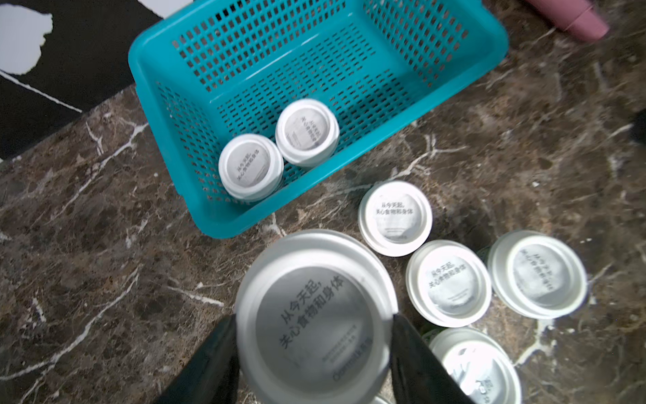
Operator: Checking: how far is the basket at pixel 207,216 from my camera right now, in centimetres?
Robot: Maybe 21.4 cm.
Operator: Checking: how far is the spot at 62,46 from my camera right now, in centimetres?
Robot: Maybe 32.0 cm.
Operator: Checking: how far is the spot at 57,266 from my camera right now, in centimetres?
Robot: Maybe 32.4 cm.
Operator: Checking: how far is the spot at 587,275 from my camera right now, in centimetres?
Robot: Maybe 27.7 cm.
